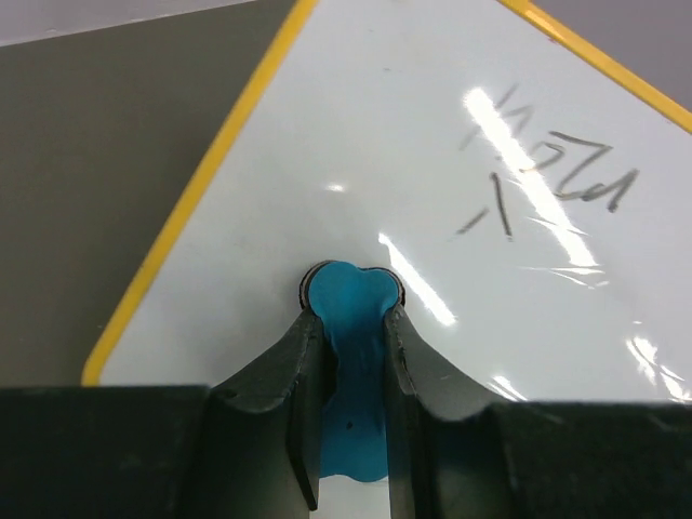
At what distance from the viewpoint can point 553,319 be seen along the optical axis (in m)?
0.152

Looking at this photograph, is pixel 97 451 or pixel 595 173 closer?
pixel 97 451

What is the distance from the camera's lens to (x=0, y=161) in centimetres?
20.2

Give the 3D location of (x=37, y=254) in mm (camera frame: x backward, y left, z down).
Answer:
(-190, 143, -3)

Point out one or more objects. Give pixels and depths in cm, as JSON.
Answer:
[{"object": "small blue eraser", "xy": [348, 290], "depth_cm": 13.4}]

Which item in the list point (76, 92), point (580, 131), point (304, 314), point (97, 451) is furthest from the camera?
point (76, 92)

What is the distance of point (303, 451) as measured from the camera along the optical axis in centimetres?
8.0

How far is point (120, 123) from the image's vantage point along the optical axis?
0.770 feet

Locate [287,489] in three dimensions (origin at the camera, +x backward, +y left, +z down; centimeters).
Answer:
(-7.2, 1.1, 3.9)

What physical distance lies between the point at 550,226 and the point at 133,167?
8.16 inches

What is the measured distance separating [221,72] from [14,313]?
18.6 centimetres

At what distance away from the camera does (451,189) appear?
0.153 metres

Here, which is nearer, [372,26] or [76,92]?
[372,26]

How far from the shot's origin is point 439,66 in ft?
0.495

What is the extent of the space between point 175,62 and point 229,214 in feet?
0.576

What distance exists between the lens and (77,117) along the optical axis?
0.226 m

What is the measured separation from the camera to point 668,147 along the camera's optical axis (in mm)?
158

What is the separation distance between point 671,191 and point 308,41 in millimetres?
146
